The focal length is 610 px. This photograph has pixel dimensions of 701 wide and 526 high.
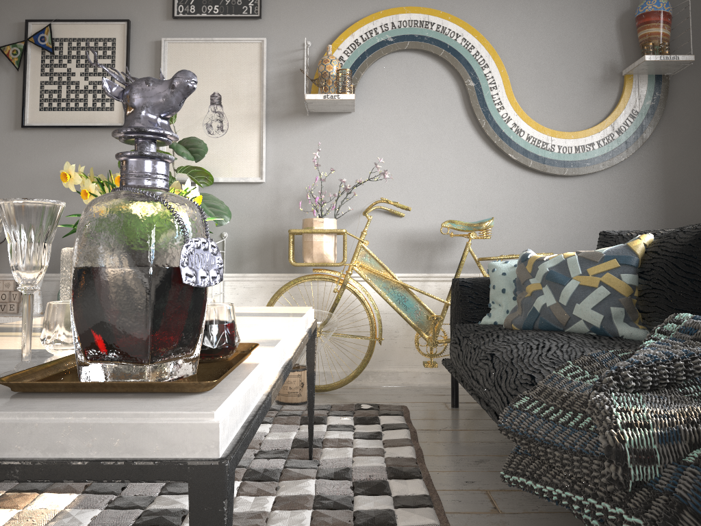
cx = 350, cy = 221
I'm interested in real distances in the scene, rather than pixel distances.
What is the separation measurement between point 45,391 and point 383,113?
112 inches

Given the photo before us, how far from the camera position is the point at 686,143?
3.33m

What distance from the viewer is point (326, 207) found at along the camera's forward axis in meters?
3.31

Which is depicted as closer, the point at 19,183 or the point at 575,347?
the point at 575,347

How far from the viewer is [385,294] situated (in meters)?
3.09

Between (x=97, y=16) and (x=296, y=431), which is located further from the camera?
(x=97, y=16)

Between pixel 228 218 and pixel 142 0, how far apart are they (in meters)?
1.39

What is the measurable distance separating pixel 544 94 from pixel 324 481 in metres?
2.45

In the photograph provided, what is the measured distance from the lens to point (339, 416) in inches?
98.5

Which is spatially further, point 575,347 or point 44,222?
point 575,347

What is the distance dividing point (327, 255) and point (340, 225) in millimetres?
305

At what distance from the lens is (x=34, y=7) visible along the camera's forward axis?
3.39 m

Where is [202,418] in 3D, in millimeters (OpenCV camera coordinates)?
(-143, 191, 587)

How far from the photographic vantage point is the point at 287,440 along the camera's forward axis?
2.16 m

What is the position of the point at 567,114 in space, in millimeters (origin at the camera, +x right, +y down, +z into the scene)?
(1197, -594, 3345)

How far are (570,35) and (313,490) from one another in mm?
2795

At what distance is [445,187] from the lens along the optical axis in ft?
10.9

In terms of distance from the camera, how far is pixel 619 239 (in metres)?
2.37

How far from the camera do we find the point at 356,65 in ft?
10.9

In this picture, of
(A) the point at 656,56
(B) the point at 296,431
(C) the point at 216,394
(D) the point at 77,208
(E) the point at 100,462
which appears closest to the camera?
(E) the point at 100,462

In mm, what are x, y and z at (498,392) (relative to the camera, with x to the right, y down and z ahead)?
(403, 467, 1653)

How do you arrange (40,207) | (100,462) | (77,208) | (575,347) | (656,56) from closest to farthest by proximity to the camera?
1. (100,462)
2. (40,207)
3. (575,347)
4. (656,56)
5. (77,208)

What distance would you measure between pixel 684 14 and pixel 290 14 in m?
2.20
